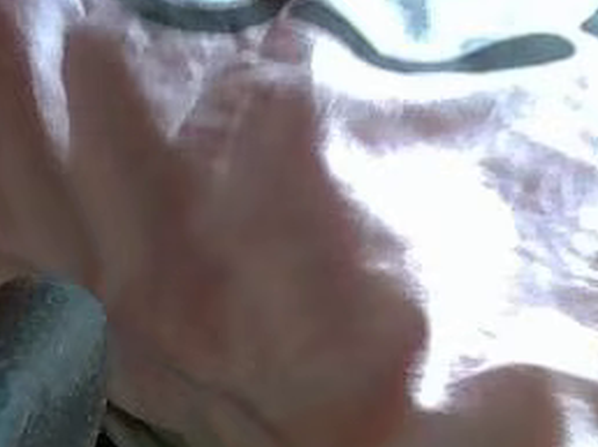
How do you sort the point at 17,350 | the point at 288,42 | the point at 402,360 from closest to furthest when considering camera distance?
the point at 17,350 → the point at 402,360 → the point at 288,42

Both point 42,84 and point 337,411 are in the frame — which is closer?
point 337,411

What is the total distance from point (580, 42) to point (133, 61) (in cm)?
12.9

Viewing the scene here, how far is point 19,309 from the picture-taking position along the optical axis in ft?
0.290

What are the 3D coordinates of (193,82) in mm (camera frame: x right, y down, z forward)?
(-29, -38, 256)

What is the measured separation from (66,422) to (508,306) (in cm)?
16.8

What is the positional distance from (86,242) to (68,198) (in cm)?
1.4

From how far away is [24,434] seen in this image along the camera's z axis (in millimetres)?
69

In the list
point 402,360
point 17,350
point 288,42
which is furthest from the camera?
point 288,42

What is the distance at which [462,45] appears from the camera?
0.265 m

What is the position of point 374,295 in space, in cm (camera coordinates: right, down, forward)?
(1.8, 1.8, 23.2)

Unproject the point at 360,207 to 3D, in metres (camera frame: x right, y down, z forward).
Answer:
(0.015, -0.004, 0.238)

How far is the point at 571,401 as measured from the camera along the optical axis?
0.724 feet

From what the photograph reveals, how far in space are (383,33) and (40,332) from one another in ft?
0.634

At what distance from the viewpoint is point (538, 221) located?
0.803ft

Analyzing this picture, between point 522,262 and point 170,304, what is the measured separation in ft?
0.316

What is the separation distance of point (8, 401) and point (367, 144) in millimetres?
182

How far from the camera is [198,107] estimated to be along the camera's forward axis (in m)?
0.254

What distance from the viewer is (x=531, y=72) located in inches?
10.44

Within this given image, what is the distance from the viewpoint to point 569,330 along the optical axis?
229mm

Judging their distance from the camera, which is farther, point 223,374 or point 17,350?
point 223,374

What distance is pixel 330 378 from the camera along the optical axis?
237mm

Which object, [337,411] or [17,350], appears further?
[337,411]
